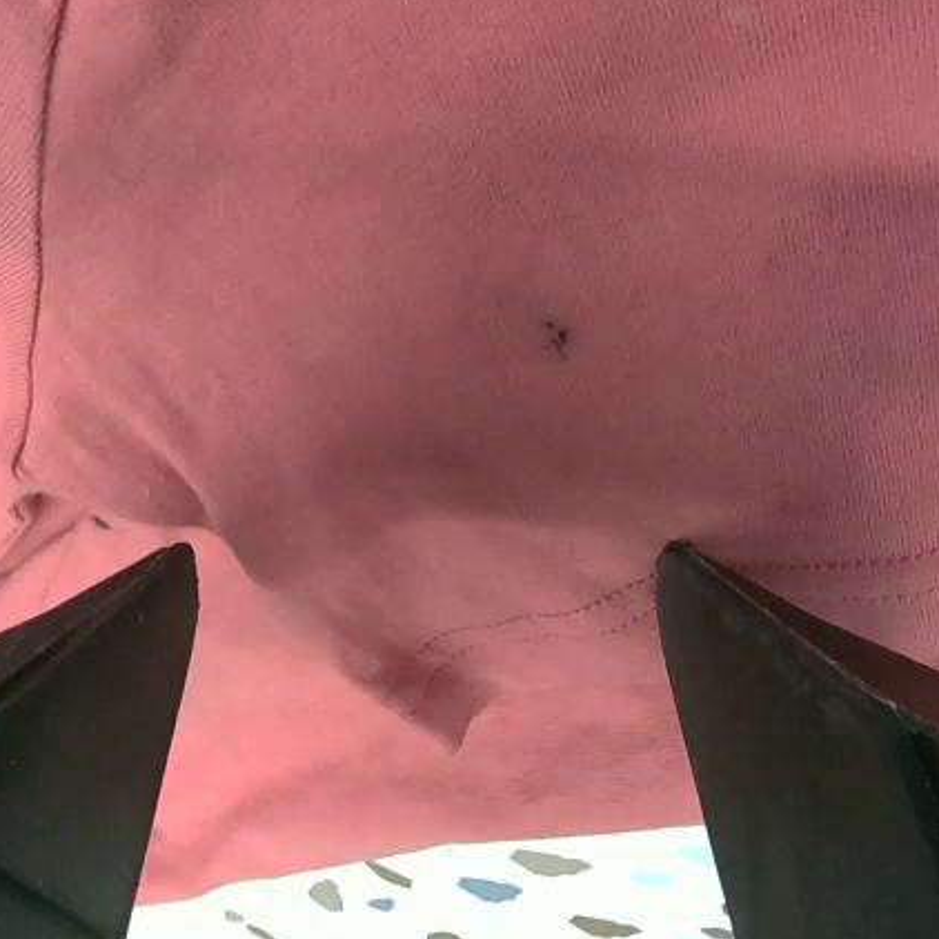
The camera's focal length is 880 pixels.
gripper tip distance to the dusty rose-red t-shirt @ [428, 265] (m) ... 0.052
